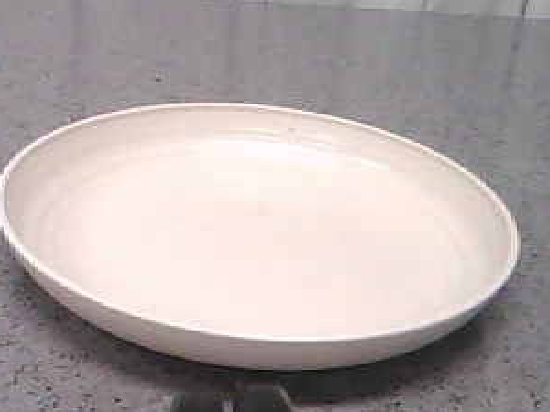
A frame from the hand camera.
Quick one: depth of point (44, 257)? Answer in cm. 32.5 cm
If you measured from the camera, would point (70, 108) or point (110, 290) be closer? Point (110, 290)
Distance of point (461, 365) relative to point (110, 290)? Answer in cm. 12.3 cm
